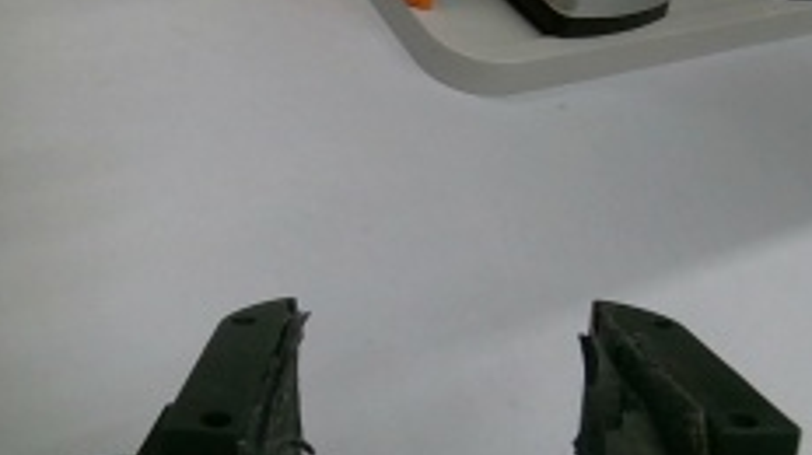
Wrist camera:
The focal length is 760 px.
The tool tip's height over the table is 1.9 inches.
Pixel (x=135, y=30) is 0.0 inches above the table.
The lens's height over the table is 5.7 inches.
